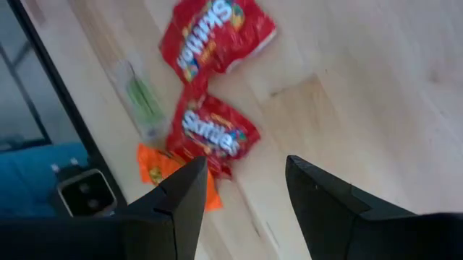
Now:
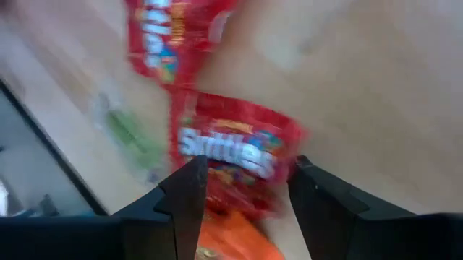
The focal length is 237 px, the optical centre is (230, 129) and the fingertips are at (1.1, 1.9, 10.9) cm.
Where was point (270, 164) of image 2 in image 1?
[236, 148]
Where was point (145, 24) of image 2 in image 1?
[187, 41]
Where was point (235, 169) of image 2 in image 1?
[214, 146]
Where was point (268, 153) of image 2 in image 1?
[237, 142]
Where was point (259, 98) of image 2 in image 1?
[241, 110]
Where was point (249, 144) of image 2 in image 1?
[228, 134]
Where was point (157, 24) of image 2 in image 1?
[194, 45]
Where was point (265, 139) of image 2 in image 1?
[238, 134]
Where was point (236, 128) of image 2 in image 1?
[223, 123]
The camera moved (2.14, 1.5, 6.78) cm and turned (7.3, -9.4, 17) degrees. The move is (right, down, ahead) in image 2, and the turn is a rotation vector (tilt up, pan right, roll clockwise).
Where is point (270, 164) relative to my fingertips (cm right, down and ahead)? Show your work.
Same point in image 1: (236, 148)
Lens distortion: small
Corrected for the turn = (236, 148) rotated by (-7.3, 9.4, -17) degrees = (285, 171)
Disparity in x = 285 - 270 = 15 px
Pixels from centre = 285 - 230 = 55 px
Depth = (focal length × move right - pixels from centre × move ahead) / disparity = (237 × 2.14 - 55 × 6.78) / 15 = (507.18 - 372.9) / 15 = 134.28 / 15 = 9.0 cm
Right of the camera = (x - centre x) × depth / focal length = (270 - 230) × 9.0 / 237 = 1.5 cm
Down from the camera = (y - centre y) × depth / focal length = (164 - 129) × 9.0 / 237 = 1.3 cm
Offset = (right, down, depth) - fingertips = (1.5, 1.3, 9.0) - (1.1, 1.9, 10.9) = (0.4, -0.6, -1.9) cm
Between the fingers? maybe
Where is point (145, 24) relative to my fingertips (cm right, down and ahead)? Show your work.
Same point in image 1: (187, 41)
Lens distortion: small
Corrected for the turn = (187, 41) rotated by (-7.3, 9.4, -17) degrees = (209, 85)
Disparity in x = 209 - 145 = 64 px
Pixels from centre = 209 - 230 = -21 px
Depth = (focal length × move right - pixels from centre × move ahead) / disparity = (237 × 2.14 - (-21) × 6.78) / 64 = (507.18 - (-142.38)) / 64 = 649.56 / 64 = 10.1 cm
Right of the camera = (x - centre x) × depth / focal length = (145 - 230) × 10.1 / 237 = -3.6 cm
Down from the camera = (y - centre y) × depth / focal length = (24 - 129) × 10.1 / 237 = -4.5 cm
Offset = (right, down, depth) - fingertips = (-3.6, -4.5, 10.1) - (1.1, 1.9, 10.9) = (-4.7, -6.4, -0.8) cm
Between the fingers? no
